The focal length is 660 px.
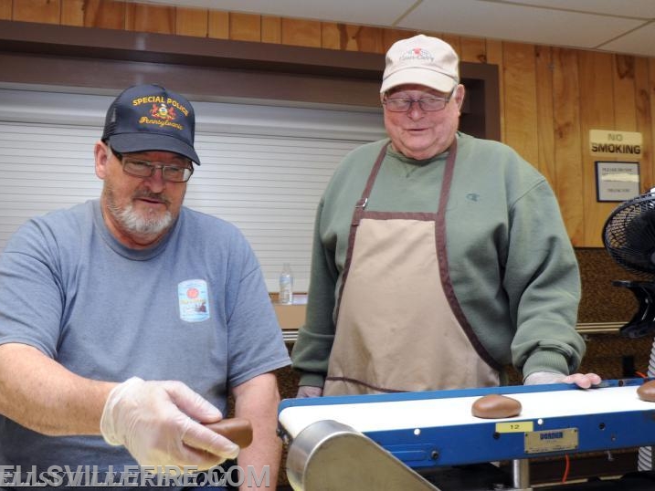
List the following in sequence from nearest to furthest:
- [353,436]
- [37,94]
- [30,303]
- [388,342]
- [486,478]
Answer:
[353,436] < [486,478] < [30,303] < [388,342] < [37,94]

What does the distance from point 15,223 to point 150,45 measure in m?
1.16

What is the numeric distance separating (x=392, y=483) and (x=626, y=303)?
3437 mm

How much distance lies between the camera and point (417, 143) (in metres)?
1.75

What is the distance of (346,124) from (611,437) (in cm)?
305

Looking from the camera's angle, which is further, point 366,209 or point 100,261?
point 366,209

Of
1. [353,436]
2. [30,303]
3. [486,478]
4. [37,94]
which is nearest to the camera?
[353,436]

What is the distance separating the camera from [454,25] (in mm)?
3617

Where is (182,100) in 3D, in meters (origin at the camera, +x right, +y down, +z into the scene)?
(-0.36, -0.36, 1.63)

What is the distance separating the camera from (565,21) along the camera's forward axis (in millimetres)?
3568

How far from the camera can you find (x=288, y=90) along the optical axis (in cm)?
362

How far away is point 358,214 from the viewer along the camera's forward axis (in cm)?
177

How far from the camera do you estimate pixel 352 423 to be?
1.00 meters

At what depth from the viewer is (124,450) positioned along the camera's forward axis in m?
1.35

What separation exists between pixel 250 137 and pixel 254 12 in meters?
0.68

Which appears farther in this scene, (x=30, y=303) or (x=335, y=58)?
(x=335, y=58)

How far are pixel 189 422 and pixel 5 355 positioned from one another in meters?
0.51

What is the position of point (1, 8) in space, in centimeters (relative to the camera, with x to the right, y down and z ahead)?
(-156, -114, 316)

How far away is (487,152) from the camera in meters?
1.77

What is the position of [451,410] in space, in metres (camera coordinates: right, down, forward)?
(0.21, 0.28, 1.10)

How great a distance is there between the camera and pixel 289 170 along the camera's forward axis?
3.81 m

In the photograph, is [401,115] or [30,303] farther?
[401,115]

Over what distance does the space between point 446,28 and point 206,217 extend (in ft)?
8.20
